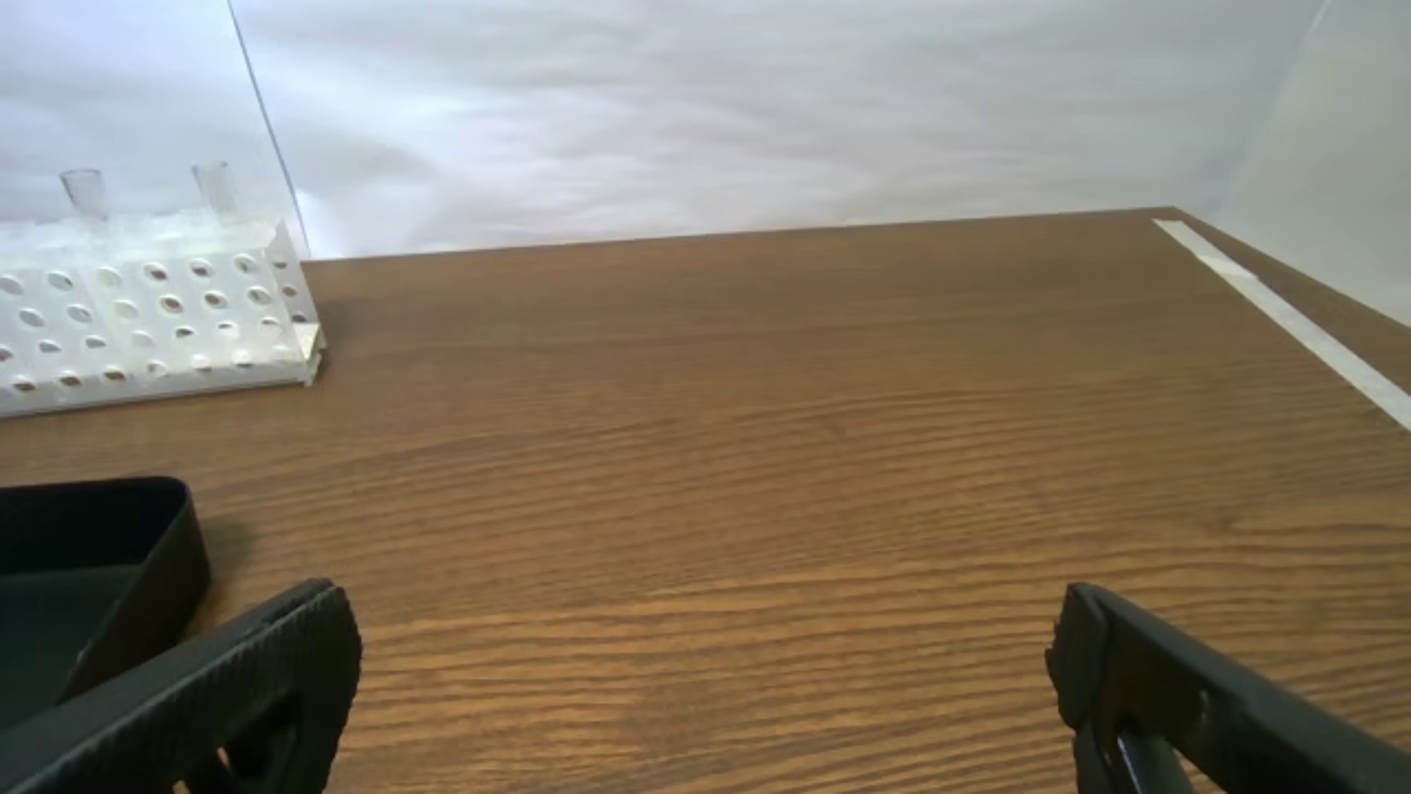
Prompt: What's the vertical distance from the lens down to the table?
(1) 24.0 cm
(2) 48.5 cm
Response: (1) 24.0 cm

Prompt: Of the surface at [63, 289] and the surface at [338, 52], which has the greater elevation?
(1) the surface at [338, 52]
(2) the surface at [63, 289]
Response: (1) the surface at [338, 52]

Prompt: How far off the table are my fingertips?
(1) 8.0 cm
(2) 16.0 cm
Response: (2) 16.0 cm

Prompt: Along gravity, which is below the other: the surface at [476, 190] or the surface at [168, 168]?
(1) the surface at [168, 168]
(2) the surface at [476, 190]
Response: (2) the surface at [476, 190]

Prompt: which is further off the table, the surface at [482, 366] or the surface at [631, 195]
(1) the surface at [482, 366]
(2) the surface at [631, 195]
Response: (2) the surface at [631, 195]

